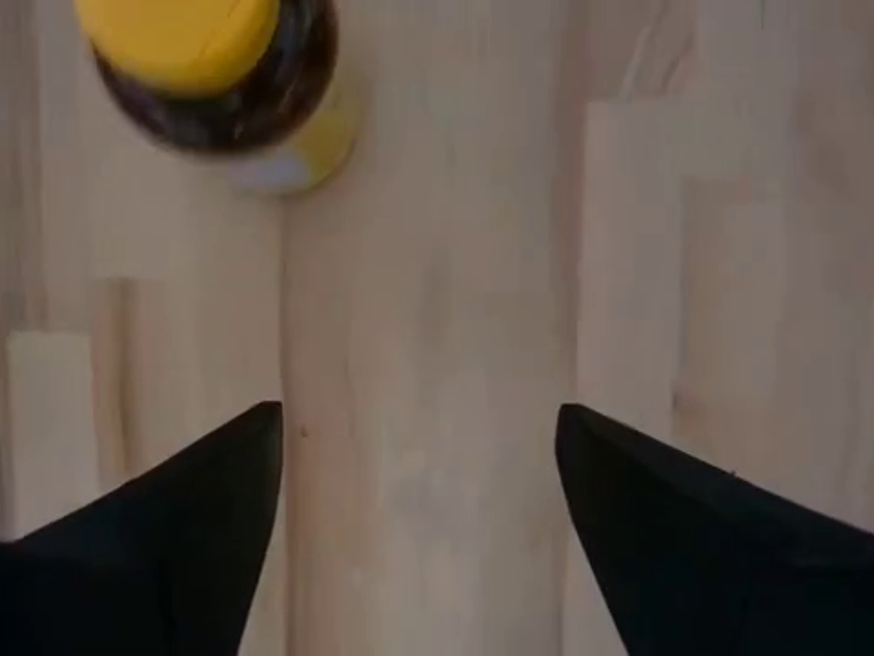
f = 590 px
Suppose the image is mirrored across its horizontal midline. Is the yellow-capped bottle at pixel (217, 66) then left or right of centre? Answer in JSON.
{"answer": "left"}
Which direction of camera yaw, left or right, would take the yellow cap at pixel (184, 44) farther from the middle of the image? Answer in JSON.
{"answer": "right"}
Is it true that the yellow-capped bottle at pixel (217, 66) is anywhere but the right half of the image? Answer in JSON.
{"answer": "yes"}
